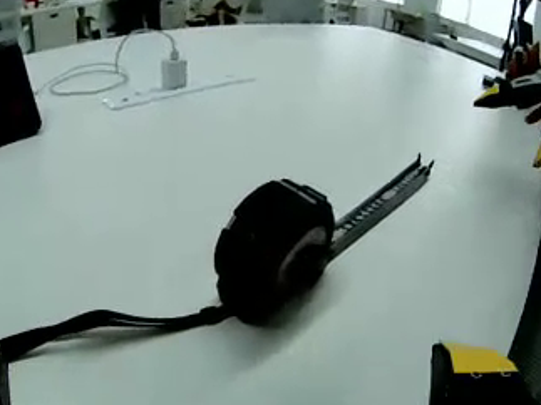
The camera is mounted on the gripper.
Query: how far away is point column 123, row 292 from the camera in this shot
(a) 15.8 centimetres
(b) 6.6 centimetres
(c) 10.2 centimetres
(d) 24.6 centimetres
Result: d
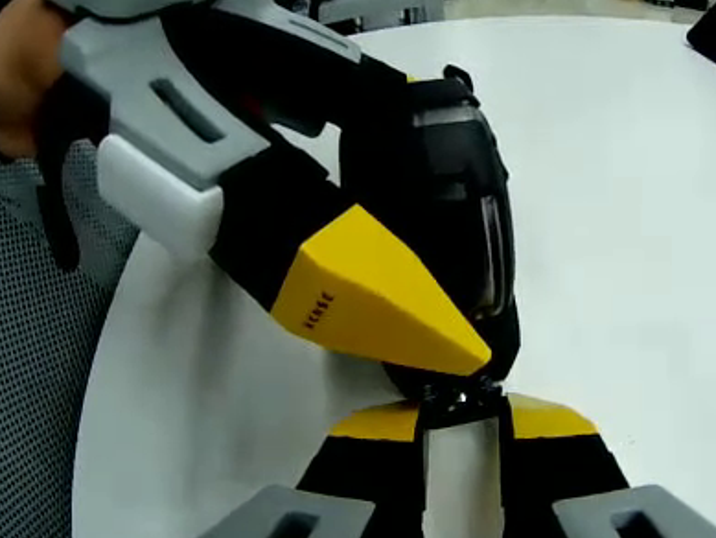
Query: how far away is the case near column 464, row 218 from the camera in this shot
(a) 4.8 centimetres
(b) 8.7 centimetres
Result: b
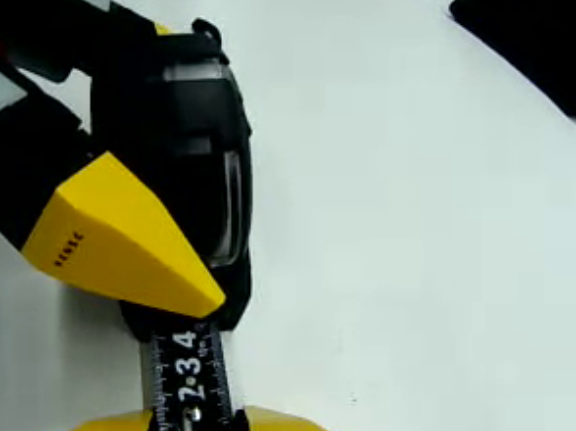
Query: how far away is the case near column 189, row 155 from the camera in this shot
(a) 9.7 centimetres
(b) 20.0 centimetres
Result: a
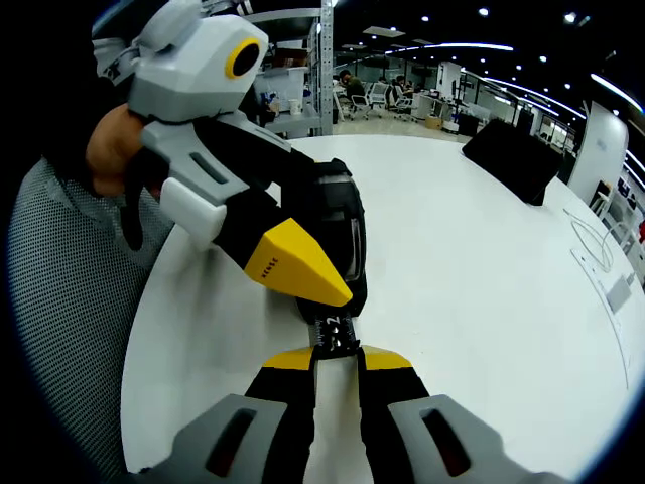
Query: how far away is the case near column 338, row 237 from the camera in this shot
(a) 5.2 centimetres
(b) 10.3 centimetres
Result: b
